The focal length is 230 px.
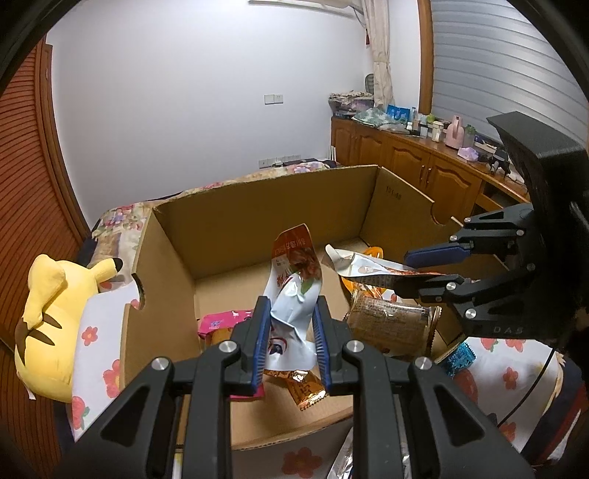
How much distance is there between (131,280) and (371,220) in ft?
2.49

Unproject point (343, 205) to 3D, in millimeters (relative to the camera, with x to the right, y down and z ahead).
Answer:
(71, -56, 311)

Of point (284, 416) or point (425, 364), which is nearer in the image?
point (425, 364)

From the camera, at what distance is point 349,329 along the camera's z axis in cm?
9.2

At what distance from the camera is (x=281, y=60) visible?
4.752ft

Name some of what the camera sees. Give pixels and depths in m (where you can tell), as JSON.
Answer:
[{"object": "brown biscuit pack", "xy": [390, 324], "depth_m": 0.179}, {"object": "yellow plush toy", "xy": [52, 316]}, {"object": "open cardboard box", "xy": [258, 221], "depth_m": 0.280}, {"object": "blue-wrapped sweet", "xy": [458, 359], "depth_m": 0.181}]

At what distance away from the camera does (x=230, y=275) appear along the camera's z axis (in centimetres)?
30.6

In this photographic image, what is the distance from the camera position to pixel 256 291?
28.5cm

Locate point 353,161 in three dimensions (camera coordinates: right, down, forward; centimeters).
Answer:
(55.0, -74.7, 189.2)

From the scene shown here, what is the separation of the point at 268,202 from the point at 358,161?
71.27 inches

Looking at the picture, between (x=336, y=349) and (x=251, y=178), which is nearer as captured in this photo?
(x=336, y=349)

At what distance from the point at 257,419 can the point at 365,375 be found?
0.545 feet

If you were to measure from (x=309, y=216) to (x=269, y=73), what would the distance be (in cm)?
184.3

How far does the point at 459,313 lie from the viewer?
0.10 m

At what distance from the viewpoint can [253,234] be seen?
0.947 feet

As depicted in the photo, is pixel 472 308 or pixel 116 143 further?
pixel 116 143

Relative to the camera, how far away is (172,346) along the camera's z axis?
0.525 ft

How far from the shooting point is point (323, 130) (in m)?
2.02
